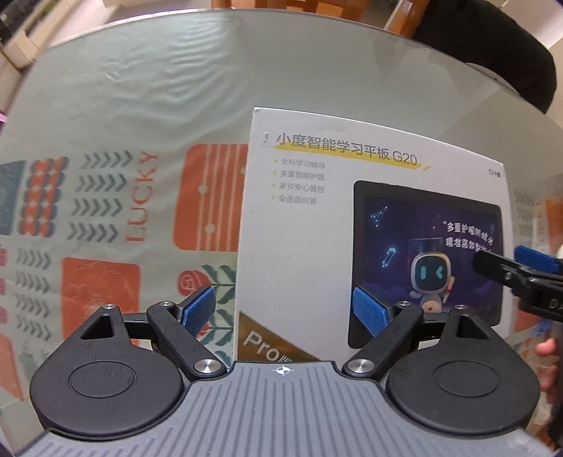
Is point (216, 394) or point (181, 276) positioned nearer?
point (216, 394)

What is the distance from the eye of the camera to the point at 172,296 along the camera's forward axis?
0.190m

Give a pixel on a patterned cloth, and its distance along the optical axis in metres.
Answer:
(106, 211), 0.193 metres

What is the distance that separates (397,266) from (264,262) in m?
0.080

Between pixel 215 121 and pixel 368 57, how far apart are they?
0.197 metres

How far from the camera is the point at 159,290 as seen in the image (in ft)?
0.621

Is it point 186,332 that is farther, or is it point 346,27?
point 346,27

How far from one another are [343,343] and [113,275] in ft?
0.617

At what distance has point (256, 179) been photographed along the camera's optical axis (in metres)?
0.146

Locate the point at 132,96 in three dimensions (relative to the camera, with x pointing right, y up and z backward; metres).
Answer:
(-0.156, 0.134, -0.212)

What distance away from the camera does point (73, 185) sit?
0.629 feet

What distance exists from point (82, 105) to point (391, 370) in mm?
343

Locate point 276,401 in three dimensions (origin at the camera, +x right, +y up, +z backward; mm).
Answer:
(-2, -39, -49)

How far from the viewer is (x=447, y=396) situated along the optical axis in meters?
0.042

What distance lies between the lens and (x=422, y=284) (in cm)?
14.7

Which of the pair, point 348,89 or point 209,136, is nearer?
point 209,136

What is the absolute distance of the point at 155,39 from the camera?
0.227m

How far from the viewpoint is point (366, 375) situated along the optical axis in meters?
0.057

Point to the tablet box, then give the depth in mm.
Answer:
[310,229], 144 mm
